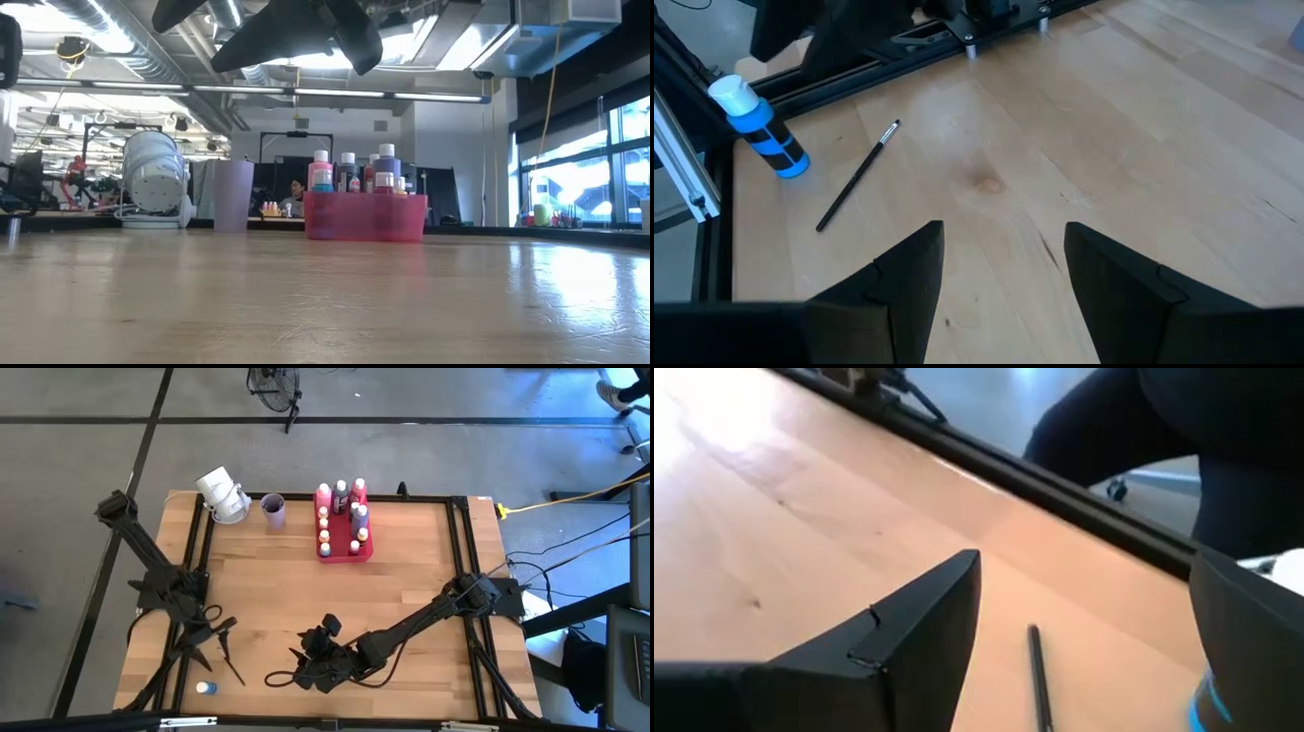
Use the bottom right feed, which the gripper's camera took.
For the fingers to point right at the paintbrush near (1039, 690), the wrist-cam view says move down.
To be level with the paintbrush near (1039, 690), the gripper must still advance 7.1 cm.
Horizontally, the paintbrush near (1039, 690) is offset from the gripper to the left.
